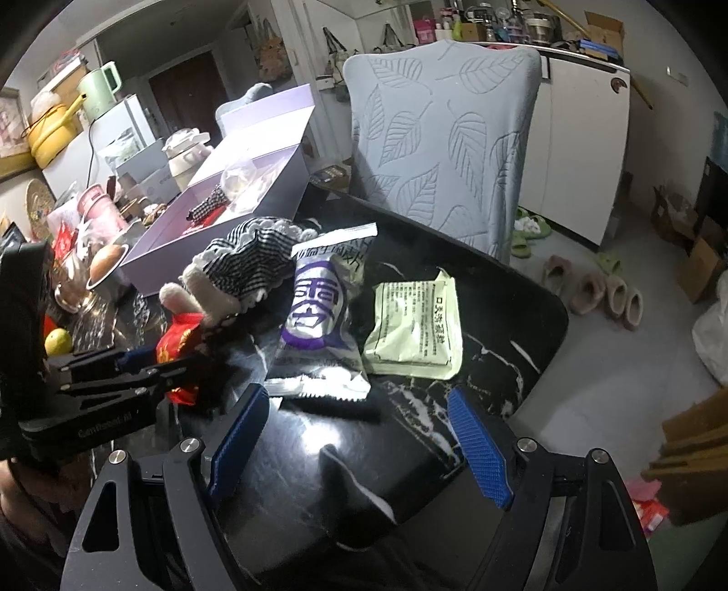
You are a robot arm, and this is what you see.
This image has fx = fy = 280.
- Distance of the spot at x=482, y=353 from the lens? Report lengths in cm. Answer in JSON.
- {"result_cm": 15.6}
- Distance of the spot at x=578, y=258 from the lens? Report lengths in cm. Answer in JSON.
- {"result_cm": 107.1}
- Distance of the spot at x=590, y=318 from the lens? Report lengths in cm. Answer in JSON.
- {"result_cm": 88.1}
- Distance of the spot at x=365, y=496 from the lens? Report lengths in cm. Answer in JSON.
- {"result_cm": 11.8}
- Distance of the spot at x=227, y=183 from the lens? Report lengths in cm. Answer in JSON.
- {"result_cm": 34.9}
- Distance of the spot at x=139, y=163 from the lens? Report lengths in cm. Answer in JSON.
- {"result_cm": 52.6}
